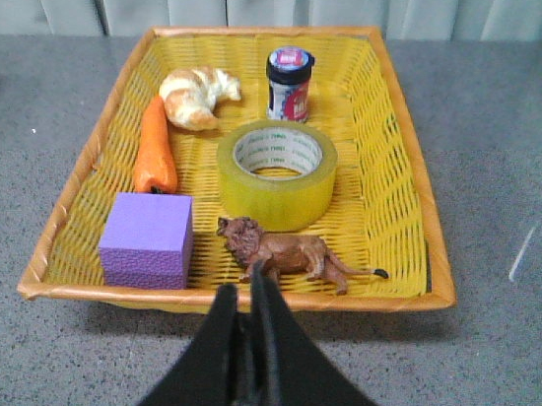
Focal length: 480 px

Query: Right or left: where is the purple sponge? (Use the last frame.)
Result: Left.
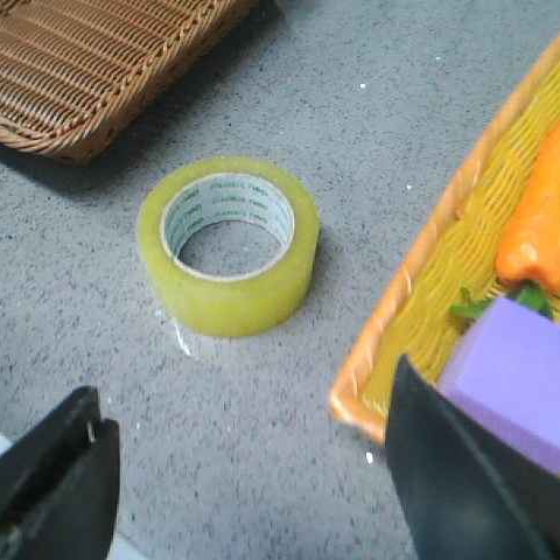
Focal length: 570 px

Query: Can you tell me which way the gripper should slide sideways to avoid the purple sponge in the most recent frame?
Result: Left.
